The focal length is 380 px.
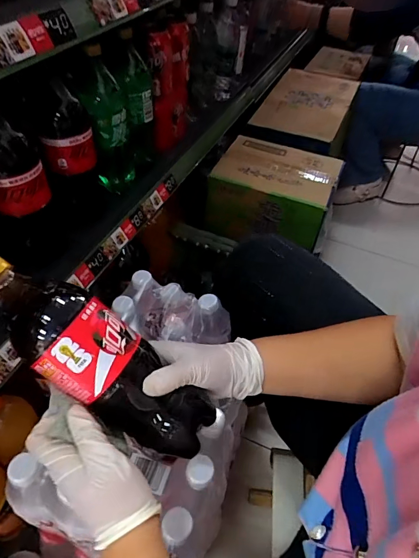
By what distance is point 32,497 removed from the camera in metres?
0.433

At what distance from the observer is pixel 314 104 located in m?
1.140

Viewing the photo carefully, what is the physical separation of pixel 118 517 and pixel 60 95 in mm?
504

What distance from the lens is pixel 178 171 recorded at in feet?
2.695

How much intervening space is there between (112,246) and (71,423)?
0.392 metres

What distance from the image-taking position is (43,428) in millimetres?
323

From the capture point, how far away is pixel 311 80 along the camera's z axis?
3.977 ft

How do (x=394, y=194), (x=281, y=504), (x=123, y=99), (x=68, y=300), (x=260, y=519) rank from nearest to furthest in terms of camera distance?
(x=68, y=300) < (x=281, y=504) < (x=123, y=99) < (x=260, y=519) < (x=394, y=194)

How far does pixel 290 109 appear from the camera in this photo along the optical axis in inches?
44.18

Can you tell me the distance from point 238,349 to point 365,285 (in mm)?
1146

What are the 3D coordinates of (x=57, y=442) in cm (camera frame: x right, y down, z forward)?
(-12.5, 13.4, 31.5)

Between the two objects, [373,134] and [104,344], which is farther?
[373,134]

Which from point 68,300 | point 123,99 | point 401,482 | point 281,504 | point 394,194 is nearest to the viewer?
point 401,482

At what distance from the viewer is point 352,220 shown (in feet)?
4.909

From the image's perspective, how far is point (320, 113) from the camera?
1127mm

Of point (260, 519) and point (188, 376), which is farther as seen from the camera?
point (260, 519)

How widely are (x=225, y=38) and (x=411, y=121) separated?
2.498ft

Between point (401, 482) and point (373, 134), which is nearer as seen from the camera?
point (401, 482)

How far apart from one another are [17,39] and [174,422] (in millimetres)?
388

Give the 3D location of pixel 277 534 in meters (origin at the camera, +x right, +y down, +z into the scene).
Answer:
(0.097, 0.366, 0.551)

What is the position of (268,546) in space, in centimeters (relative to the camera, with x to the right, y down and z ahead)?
(11.8, 53.7, 77.2)

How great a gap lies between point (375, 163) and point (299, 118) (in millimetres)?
580

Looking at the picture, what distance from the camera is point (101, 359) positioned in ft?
1.071
